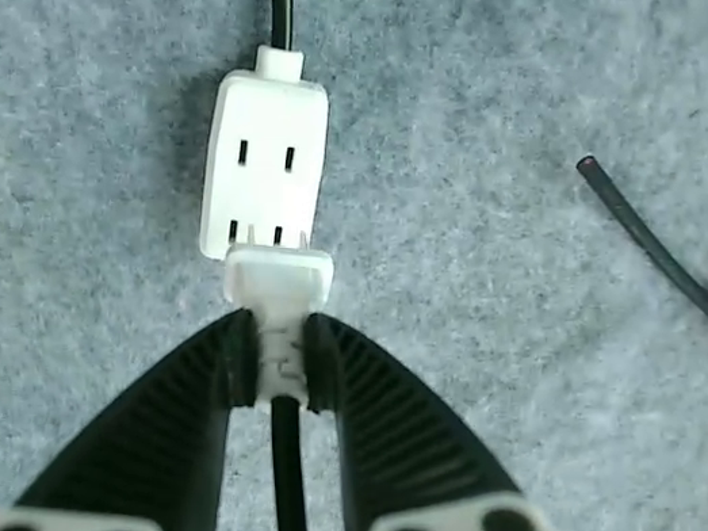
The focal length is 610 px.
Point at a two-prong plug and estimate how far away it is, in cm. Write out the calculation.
Position in the image: (276, 281)
Edge pixels: (262, 402), (281, 247)
Apparent size = sqrt((281 - 262)^2 + (402 - 247)^2) = 156 px
Physical size ≈ 3.4 cm
Distance from the camera = focal length * physical size / apparent size = 610 * 3.4 / 156 = 13.3 cm
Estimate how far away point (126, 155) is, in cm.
18.7
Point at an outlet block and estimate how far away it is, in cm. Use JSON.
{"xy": [266, 157], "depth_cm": 17.1}
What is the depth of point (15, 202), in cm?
18.8
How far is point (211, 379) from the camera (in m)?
0.108
